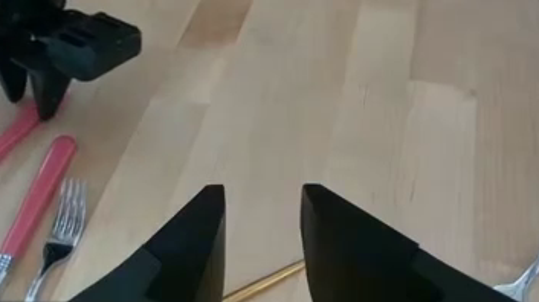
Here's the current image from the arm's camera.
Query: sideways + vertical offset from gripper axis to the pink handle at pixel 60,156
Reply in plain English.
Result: To line the gripper up with the pink handle at pixel 60,156 in its own frame, it should move 12.3 centimetres left and 9.4 centimetres down.
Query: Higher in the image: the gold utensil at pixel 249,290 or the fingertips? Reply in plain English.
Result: In the image, the fingertips appear higher than the gold utensil at pixel 249,290.
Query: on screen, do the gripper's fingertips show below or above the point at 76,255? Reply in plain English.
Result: The gripper's fingertips appear above the point at 76,255 in the 2D image.
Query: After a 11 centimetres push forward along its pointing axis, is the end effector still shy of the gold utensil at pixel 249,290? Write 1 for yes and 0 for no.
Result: 1
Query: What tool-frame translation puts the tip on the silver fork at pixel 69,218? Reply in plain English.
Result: Reaching the silver fork at pixel 69,218 means the fingers travel 10.8 centimetres left, 12.2 centimetres down and 19.1 centimetres forward.
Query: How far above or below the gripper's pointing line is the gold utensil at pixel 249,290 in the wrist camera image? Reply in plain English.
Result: The up/down move of the end effector in its own frame that lines it up with the gold utensil at pixel 249,290 is 13.9 centimetres down.
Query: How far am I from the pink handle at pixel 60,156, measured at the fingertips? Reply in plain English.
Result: Distance from the claw tips to the pink handle at pixel 60,156 is estimated at 27.8 centimetres.
